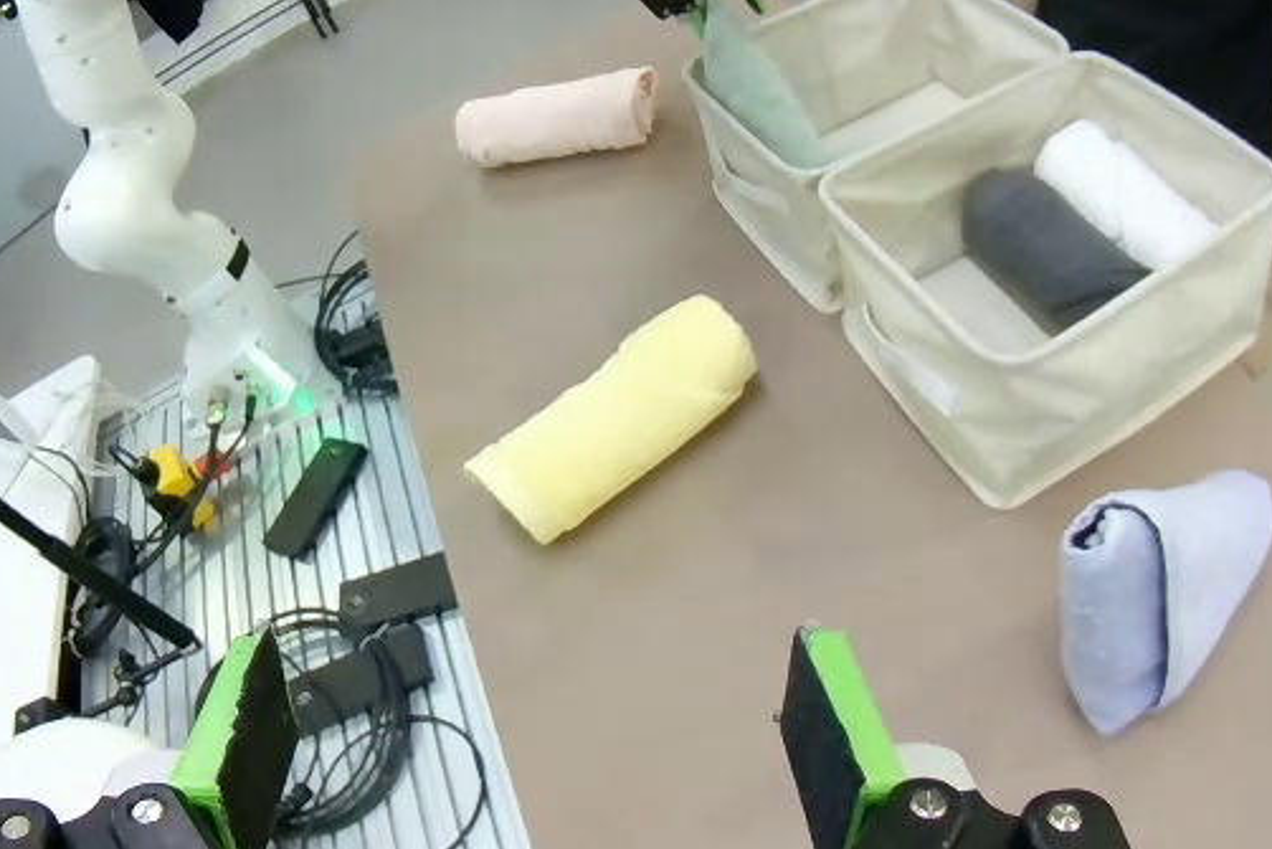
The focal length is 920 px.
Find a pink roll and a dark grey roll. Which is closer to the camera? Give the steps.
Pink roll: pixel (609, 110), depth ≈ 92.0 cm
Dark grey roll: pixel (1032, 242), depth ≈ 57.8 cm
Depths: 57.8 < 92.0
Answer: dark grey roll
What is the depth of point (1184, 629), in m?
0.372
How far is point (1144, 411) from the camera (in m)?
0.522
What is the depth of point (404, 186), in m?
1.087
